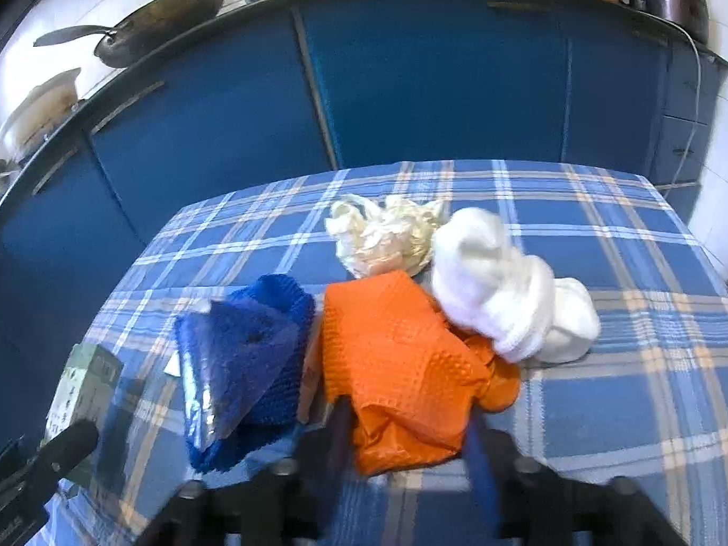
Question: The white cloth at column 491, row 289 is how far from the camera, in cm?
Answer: 11.3

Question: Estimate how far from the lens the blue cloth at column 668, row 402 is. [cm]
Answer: 11.0

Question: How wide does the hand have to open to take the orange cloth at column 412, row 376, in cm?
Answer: 6.7

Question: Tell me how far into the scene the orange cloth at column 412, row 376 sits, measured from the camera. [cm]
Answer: 10.8

